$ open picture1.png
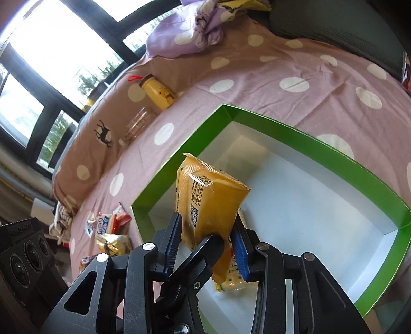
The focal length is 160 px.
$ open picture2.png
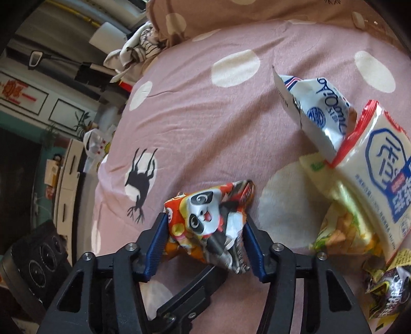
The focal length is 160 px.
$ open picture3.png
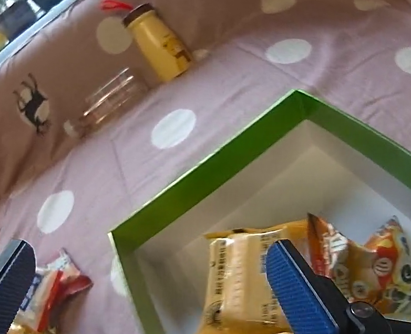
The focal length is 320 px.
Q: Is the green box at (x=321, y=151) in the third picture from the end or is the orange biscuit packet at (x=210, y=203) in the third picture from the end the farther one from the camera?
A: The green box is more distant.
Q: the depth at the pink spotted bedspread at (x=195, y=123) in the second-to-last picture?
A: The pink spotted bedspread at (x=195, y=123) in the second-to-last picture sits about 17.9 centimeters away.
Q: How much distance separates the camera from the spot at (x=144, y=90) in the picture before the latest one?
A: It's about 27.3 centimeters away.
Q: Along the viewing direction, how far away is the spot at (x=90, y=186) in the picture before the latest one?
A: Maybe 146.4 centimeters.
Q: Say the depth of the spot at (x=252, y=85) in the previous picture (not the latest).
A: Roughly 14.9 centimeters.
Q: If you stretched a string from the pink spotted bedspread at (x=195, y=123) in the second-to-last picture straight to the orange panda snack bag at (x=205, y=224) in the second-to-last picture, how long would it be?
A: Roughly 12.7 centimeters.
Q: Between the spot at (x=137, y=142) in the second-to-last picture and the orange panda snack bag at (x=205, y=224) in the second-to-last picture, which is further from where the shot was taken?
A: Farther: the spot at (x=137, y=142) in the second-to-last picture
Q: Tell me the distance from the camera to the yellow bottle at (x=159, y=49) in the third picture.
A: 51.7 centimeters or so.
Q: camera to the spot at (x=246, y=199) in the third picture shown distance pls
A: 30.2 centimeters or so.
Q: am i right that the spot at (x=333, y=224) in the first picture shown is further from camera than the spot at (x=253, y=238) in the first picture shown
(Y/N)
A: Y.
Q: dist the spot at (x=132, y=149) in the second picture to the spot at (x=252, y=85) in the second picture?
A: approx 20.2 centimeters
